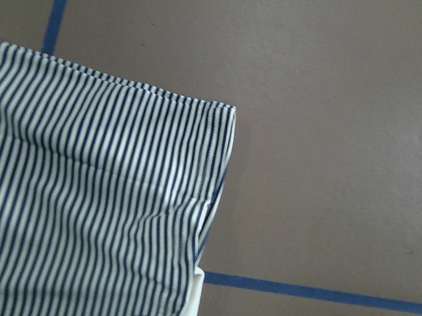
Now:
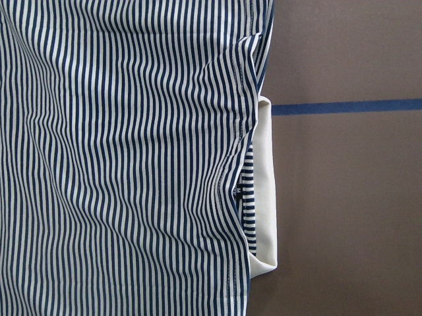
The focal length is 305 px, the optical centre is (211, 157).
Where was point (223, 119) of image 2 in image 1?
[149, 289]
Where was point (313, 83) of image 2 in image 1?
[249, 257]
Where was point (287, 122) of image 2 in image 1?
[215, 292]
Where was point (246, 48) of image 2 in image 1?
[192, 222]
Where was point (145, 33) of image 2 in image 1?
[79, 159]
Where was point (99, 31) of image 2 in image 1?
[20, 138]
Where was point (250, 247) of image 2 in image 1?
out of view
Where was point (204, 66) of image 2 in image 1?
[140, 216]
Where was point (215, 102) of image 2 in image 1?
[144, 267]
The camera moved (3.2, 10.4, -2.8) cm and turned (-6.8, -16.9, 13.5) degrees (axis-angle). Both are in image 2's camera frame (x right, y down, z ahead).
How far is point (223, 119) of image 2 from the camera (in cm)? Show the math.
In image 1: (149, 289)
Lens distortion: small
Corrected for the turn = (149, 289) rotated by (6.8, 16.9, -13.5) degrees = (267, 248)
Parallax in y = 248 - 119 = 129 px
Pixels from centre = 248 - 157 = 91 px
Depth = (focal length × move down - pixels from centre × move ahead) / parallax = (305 × 10.4 - 91 × (-2.8)) / 129 = (3172 - (-254.8)) / 129 = 3426.8 / 129 = 26.6 cm
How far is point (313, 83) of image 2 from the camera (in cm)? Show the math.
In image 1: (249, 257)
Lens distortion: small
Corrected for the turn = (249, 257) rotated by (6.8, 16.9, -13.5) degrees = (364, 203)
Parallax in y = 203 - 83 = 120 px
Pixels from centre = 203 - 157 = 46 px
Depth = (focal length × move down - pixels from centre × move ahead) / parallax = (305 × 10.4 - 46 × (-2.8)) / 120 = (3172 - (-128.8)) / 120 = 3300.8 / 120 = 27.5 cm
